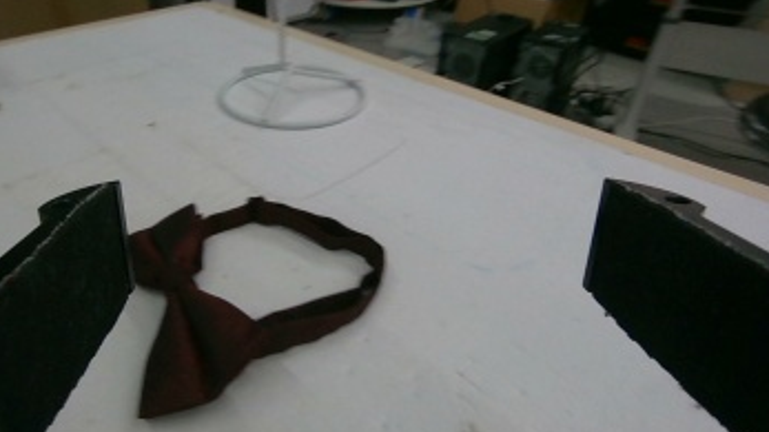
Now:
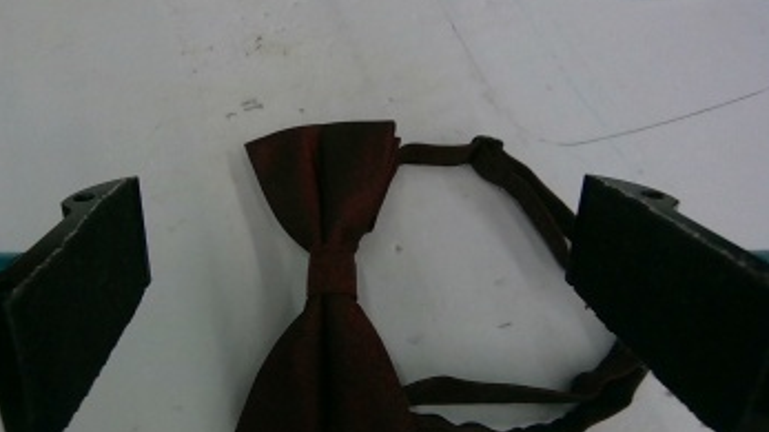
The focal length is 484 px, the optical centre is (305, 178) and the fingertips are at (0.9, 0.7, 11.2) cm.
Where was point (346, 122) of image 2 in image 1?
[165, 219]
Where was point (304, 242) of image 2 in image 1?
[158, 282]
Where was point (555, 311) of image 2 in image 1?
[334, 271]
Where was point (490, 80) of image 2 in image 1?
[252, 183]
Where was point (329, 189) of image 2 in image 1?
[164, 250]
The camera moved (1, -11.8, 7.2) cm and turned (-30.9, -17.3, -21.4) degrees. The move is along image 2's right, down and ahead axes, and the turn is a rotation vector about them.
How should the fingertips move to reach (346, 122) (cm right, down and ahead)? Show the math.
Match in image 1: (165, 219)
Lens distortion: small
Corrected for the turn = (165, 219) rotated by (30.9, 17.3, 21.4) degrees = (354, -83)
Disparity in y = -83 - 122 = -205 px
Pixels from centre = -83 - 178 = -261 px
Depth = (focal length * move down - pixels from centre * move ahead) / disparity = (484 * (-11.8) - (-261) * 7.2) / (-205) = (-5711.2 - (-1879.2)) / (-205) = -3832 / (-205) = 18.7 cm
Right of the camera = (x - centre x) * depth / focal length = (346 - 305) * 18.7 / 484 = 1.6 cm
Down from the camera = (y - centre y) * depth / focal length = (122 - 178) * 18.7 / 484 = -2.2 cm
Offset = (right, down, depth) - fingertips = (1.6, -2.2, 18.7) - (0.9, 0.7, 11.2) = (0.7, -2.9, 7.5) cm
Would the fingertips close on that exact spot? no
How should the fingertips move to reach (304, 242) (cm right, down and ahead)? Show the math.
Match in image 1: (158, 282)
Lens distortion: small
Corrected for the turn = (158, 282) rotated by (30.9, 17.3, 21.4) degrees = (327, -16)
Disparity in y = -16 - 242 = -258 px
Pixels from centre = -16 - 178 = -194 px
Depth = (focal length * move down - pixels from centre * move ahead) / disparity = (484 * (-11.8) - (-194) * 7.2) / (-258) = (-5711.2 - (-1396.8)) / (-258) = -4314.4 / (-258) = 16.7 cm
Right of the camera = (x - centre x) * depth / focal length = (304 - 305) * 16.7 / 484 = 0.0 cm
Down from the camera = (y - centre y) * depth / focal length = (242 - 178) * 16.7 / 484 = 2.2 cm
Offset = (right, down, depth) - fingertips = (0.0, 2.2, 16.7) - (0.9, 0.7, 11.2) = (-0.9, 1.5, 5.5) cm
Would the fingertips close on that exact spot? no
